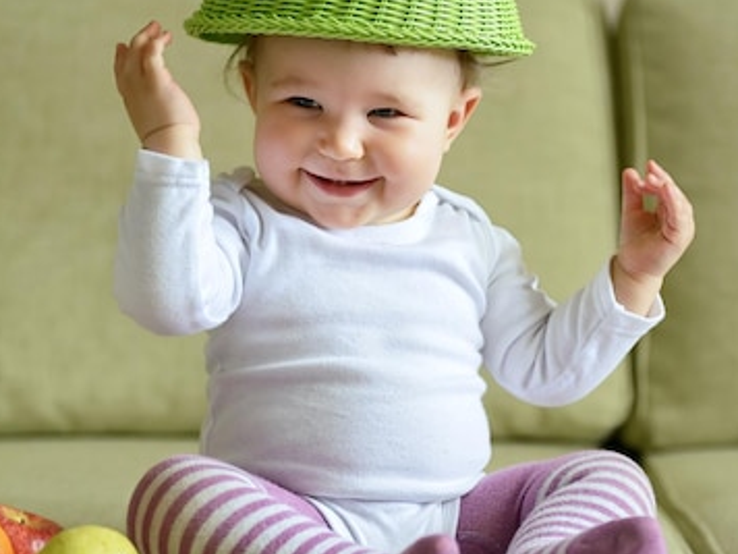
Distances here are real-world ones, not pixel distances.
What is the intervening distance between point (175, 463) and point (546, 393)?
13.4 inches

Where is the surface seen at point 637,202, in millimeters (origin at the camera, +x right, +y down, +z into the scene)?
(215, -60, 1407)

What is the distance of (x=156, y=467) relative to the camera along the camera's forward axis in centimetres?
129

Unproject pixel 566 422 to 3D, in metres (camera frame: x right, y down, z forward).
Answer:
(0.22, 0.16, 1.96)

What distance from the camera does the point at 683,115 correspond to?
6.65 feet

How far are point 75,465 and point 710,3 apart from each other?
0.90 meters

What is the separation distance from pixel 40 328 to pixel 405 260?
0.69m

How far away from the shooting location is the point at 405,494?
1356mm

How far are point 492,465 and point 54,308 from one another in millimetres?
527

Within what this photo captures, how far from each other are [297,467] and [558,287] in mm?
681

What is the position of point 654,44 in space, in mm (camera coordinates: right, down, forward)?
(336, -274, 2071)

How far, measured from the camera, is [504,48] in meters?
1.33

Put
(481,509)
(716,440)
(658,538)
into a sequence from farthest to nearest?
(716,440) > (481,509) > (658,538)

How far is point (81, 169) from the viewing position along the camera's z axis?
6.53ft

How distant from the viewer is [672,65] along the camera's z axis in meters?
2.05

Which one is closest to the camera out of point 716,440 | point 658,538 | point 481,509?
point 658,538

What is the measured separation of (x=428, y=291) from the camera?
1.40 m

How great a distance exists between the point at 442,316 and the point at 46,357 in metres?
0.70

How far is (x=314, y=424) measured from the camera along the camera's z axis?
1.34 metres

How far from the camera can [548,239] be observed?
197 cm

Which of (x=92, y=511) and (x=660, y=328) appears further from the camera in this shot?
(x=660, y=328)

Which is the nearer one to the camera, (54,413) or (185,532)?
(185,532)
